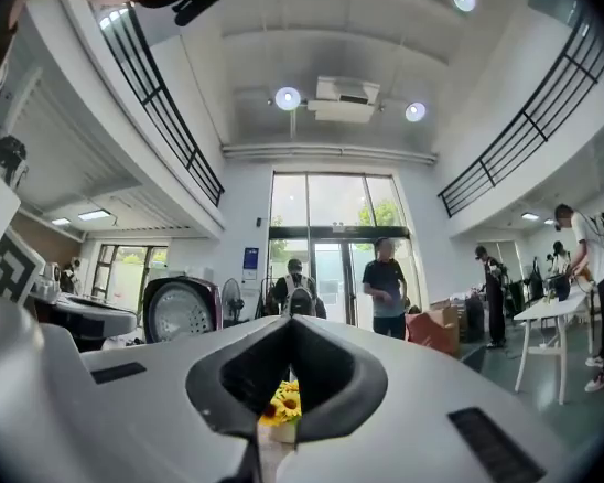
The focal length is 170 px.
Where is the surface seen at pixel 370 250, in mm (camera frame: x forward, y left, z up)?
(3737, -1600, -223)

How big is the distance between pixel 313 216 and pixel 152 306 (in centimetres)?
373.2

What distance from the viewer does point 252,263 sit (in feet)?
10.661

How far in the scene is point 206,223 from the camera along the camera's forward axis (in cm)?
277.4

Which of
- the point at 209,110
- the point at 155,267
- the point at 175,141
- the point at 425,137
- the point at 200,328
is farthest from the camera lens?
the point at 425,137

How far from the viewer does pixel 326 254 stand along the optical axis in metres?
3.668

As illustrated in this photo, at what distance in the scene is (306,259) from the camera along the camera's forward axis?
3605mm

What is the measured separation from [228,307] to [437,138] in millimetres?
6569

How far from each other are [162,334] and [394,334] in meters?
2.010

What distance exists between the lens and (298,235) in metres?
3.745

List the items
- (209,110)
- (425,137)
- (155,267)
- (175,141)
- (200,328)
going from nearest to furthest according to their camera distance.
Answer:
(200,328)
(175,141)
(209,110)
(155,267)
(425,137)

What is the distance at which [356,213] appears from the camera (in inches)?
158.81

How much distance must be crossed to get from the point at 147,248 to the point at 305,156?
16.196 feet

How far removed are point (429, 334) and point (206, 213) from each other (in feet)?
12.824

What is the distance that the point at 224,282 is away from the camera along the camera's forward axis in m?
3.073

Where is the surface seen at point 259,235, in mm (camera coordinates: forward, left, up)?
(3472, 903, 127)

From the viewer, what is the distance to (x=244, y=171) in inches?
157.98

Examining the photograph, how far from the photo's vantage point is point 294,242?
3.724m

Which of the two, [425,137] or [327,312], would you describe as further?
[425,137]

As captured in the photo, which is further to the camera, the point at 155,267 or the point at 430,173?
the point at 430,173

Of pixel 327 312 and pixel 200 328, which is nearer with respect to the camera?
pixel 200 328

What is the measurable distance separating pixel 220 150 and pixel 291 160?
188.0 centimetres

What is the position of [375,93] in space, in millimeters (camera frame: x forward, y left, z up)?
(2795, -1676, 3279)
